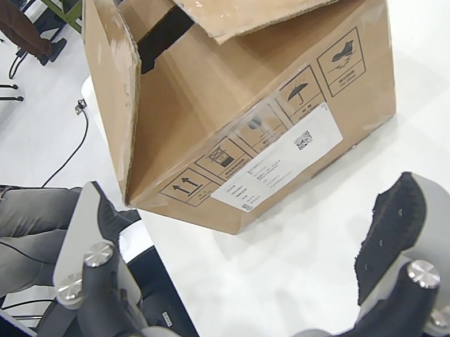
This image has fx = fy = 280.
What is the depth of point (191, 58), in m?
0.24
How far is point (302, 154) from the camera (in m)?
0.27
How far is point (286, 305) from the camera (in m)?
0.29
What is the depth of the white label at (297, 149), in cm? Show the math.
Real size ≈ 13.0 cm
Edge pixels: (229, 204), (334, 120)
Size in the image = √((334 - 229)² + (204 - 120)²) = 134 px
Distance = focal length × real size / size in the image = 280 × 13.0 / 134 = 27.2 cm
